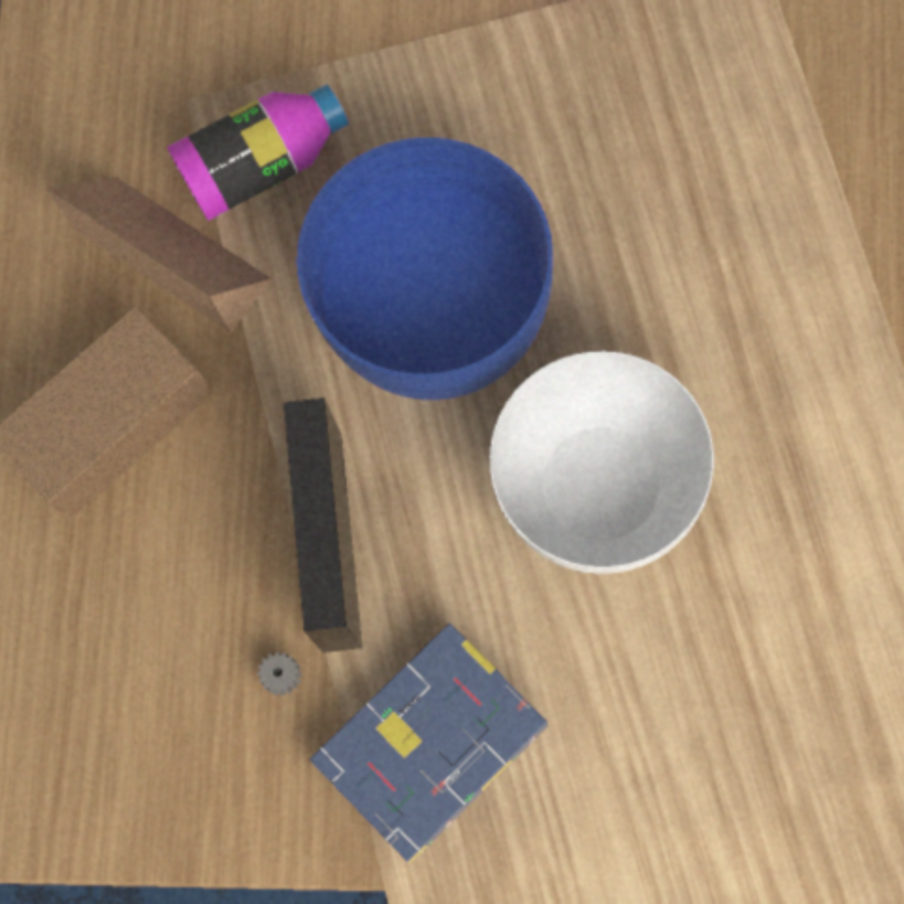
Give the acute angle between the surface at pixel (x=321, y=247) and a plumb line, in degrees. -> 6 degrees
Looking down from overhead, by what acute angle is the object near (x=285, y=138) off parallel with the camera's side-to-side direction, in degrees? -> 29 degrees
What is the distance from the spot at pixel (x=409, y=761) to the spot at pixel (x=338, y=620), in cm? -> 10.3 cm
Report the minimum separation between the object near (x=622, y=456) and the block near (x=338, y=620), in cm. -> 9.3 cm
